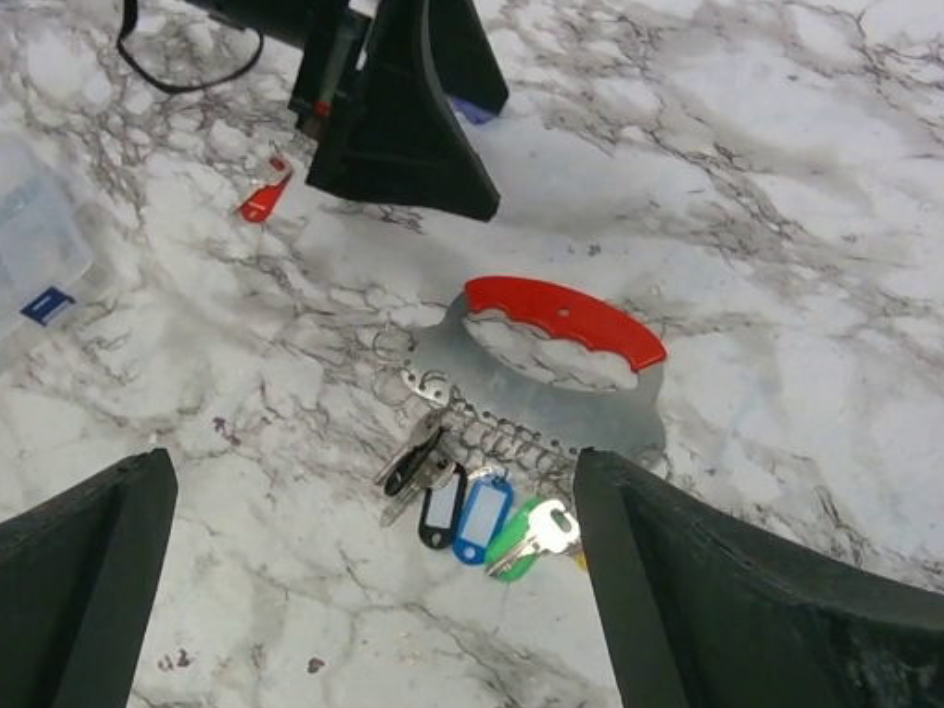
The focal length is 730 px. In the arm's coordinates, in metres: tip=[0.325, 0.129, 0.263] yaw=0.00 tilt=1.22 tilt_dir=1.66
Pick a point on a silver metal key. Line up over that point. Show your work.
Silver metal key: at (551, 534)
Spot straight below the gripper: (507, 565)
Offset right in the picture ~ 0.023 m
Offset up in the picture ~ 0.015 m
Picture right, in the arm's axes = (cos(yaw), sin(yaw)) = (cos(0.00), sin(0.00)) = (1.000, 0.000)
Picture up, in the arm's axes = (-sin(yaw), cos(yaw)) = (0.000, 1.000)
Move = offset right * picture right + offset up * picture up = 0.023 * (1.000, 0.000) + 0.015 * (0.000, 1.000) = (0.023, 0.015) m
Target = tip + move = (0.325, 0.129) + (0.023, 0.015) = (0.348, 0.144) m
Distance to move = sqrt(0.023**2 + 0.015**2) = 0.027 m
Lined up already (within 0.02 m)? 0.027 >= 0.02, so no
